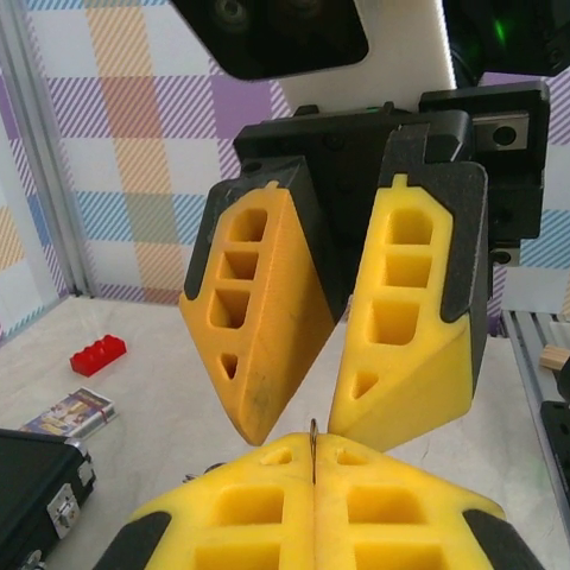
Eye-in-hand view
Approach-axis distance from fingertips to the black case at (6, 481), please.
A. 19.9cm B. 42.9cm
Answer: A
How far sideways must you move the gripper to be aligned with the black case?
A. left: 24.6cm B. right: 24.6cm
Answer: A
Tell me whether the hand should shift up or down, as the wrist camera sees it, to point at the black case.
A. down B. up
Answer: A
